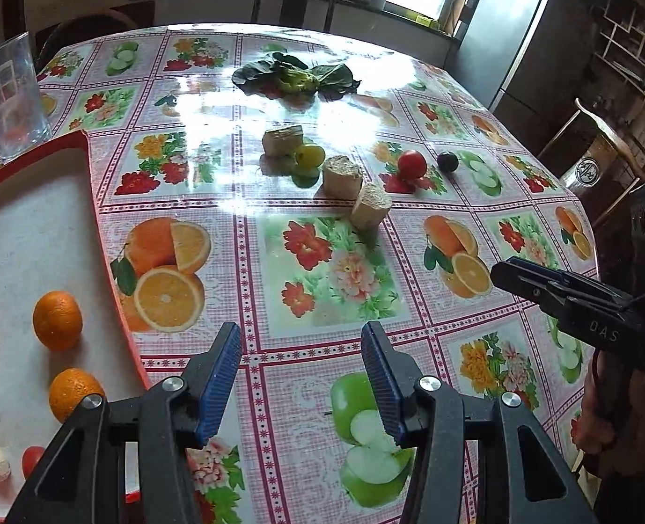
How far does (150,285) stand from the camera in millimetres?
163

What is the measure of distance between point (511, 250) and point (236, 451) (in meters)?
0.321

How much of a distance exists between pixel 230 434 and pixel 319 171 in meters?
0.228

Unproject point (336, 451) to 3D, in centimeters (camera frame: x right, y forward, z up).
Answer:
(1.0, 13.8, -10.8)

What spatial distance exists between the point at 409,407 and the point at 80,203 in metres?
0.263

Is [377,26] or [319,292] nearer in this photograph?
[319,292]

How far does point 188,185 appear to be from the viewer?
21.6cm

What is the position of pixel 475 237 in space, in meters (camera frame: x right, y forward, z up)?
(0.161, 0.272, 0.024)

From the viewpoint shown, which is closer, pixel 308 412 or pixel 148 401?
pixel 148 401

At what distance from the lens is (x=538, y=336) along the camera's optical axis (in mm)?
223

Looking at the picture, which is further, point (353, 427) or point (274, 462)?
point (353, 427)

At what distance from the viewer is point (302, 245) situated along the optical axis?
0.211 meters

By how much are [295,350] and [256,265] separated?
0.064 meters

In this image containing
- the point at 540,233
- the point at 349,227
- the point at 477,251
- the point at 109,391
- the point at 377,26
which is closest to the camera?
the point at 109,391

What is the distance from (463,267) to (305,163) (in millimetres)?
172

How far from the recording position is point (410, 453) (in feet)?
0.477

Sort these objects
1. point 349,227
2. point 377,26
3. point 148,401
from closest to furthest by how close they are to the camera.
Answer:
point 148,401, point 349,227, point 377,26

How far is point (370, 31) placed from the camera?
3.958 ft

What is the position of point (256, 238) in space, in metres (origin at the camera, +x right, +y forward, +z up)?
(-0.048, 0.204, 0.017)

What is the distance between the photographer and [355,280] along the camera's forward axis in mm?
204

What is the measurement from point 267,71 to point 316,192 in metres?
0.241

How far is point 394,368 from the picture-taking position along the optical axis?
8.6cm

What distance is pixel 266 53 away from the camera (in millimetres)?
365
